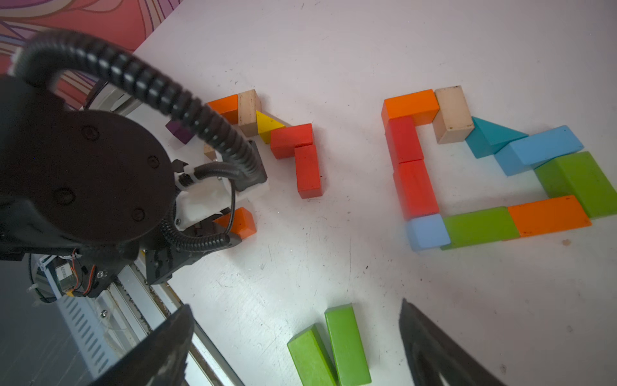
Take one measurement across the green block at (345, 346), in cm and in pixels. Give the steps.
Real size ~ 3.0 cm
Edge pixels: (332, 350), (361, 343)
Size in pixels = sqrt((361 - 332)**2 + (350 - 343)**2) = 30 px
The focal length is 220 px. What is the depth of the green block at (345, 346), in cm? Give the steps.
Depth = focal length * real size / size in pixels = 220 * 3.0 / 30 = 22.0 cm
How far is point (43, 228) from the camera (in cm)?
8.7
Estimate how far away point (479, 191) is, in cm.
26.0
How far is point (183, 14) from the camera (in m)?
0.503
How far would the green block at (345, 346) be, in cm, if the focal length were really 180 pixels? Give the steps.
Depth = focal length * real size / size in pixels = 180 * 3.0 / 30 = 18.0 cm
